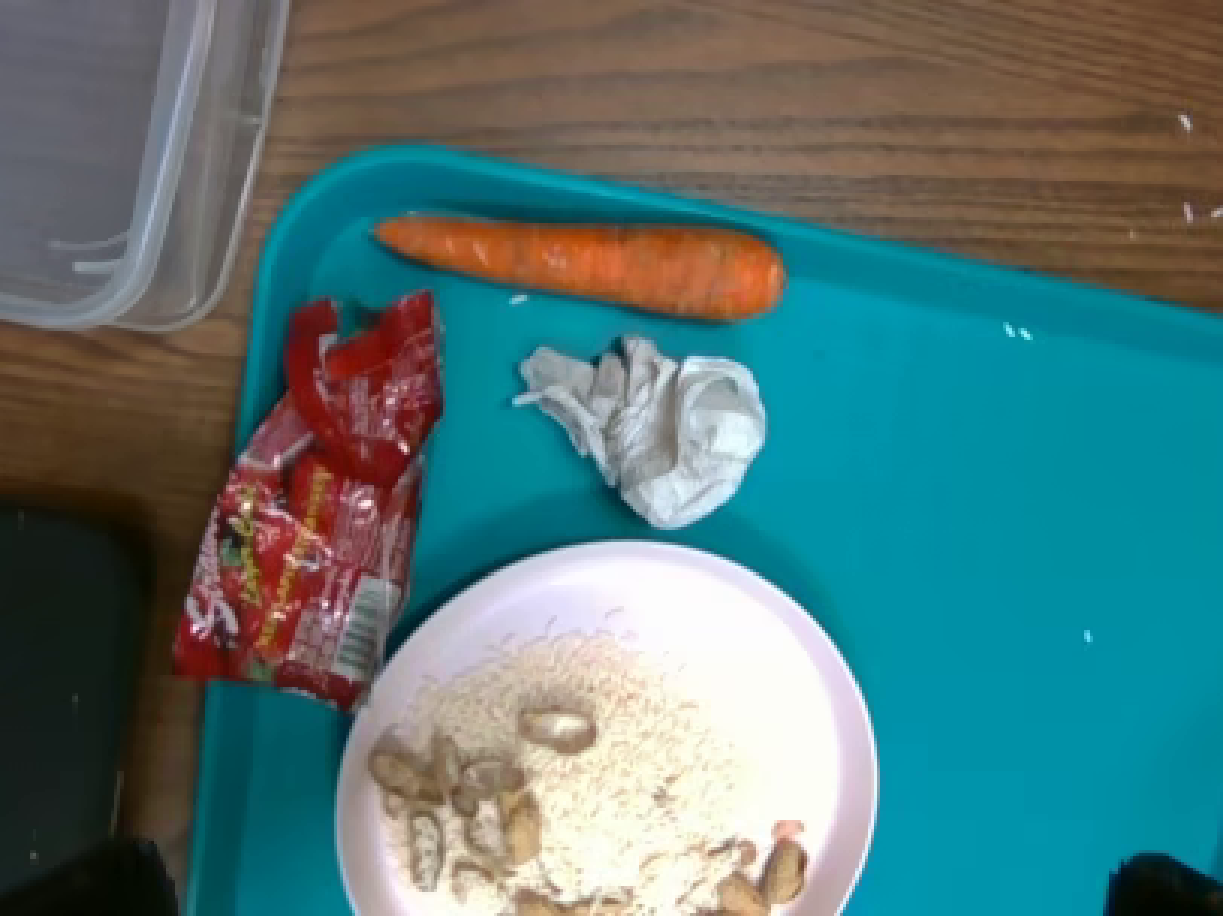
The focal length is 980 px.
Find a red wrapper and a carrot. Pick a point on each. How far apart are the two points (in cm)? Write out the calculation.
Red wrapper: pixel (299, 583), depth ≈ 30.1 cm
Carrot: pixel (703, 272), depth ≈ 30.6 cm
Gap in the image plane ≈ 15.8 cm
Depth gap = 30.6 - 30.1 = 0.5 cm
Distance = √(gap in the image plane² + depth gap²) = √(15.8² + 0.5²) = 15.8 cm
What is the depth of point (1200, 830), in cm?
40.3
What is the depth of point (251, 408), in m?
0.30
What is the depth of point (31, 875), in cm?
31.1
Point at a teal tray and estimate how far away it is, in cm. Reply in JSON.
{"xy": [1043, 507], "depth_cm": 36.9}
